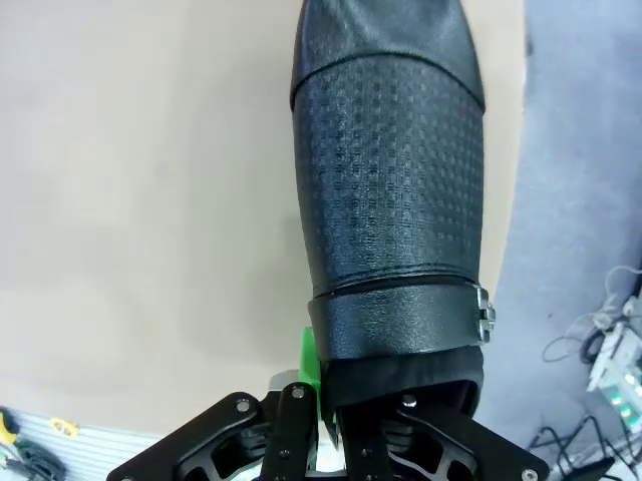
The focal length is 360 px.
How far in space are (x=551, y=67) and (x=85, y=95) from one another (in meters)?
1.403

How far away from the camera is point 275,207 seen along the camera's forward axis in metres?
0.226

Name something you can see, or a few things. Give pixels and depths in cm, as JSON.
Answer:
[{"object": "shoe", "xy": [386, 190], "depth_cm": 10.7}]

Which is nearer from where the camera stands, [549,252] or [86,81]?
[86,81]

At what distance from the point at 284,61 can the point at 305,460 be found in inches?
7.52

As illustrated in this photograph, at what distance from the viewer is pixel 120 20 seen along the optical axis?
16.5cm

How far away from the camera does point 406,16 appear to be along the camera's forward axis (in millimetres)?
105

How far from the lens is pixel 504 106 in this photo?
20.1 cm

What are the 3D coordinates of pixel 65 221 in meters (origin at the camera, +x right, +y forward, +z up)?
(-0.186, 0.220, 0.020)

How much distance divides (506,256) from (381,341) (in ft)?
4.608

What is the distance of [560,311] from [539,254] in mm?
387

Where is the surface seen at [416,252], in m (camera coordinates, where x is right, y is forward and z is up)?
(0.028, 0.106, -0.001)

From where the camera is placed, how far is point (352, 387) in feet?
0.337

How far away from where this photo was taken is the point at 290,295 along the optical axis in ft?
0.836

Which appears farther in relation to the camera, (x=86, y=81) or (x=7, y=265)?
(x=7, y=265)

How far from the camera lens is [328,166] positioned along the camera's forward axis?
11.1cm

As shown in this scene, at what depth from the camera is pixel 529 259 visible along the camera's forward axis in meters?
1.325

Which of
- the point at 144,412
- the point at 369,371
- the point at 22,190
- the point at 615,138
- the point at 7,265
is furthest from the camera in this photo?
the point at 615,138
